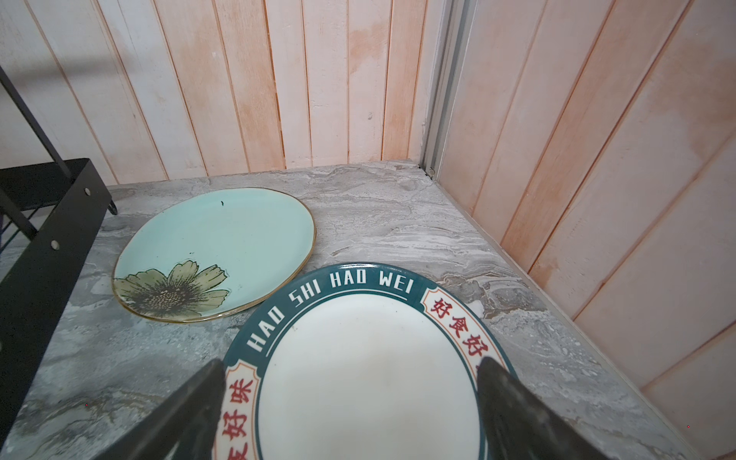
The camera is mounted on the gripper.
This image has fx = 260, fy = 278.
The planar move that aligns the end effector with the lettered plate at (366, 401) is 1.3 cm right and 9.9 cm down.
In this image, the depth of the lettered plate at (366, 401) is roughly 18.2 cm.
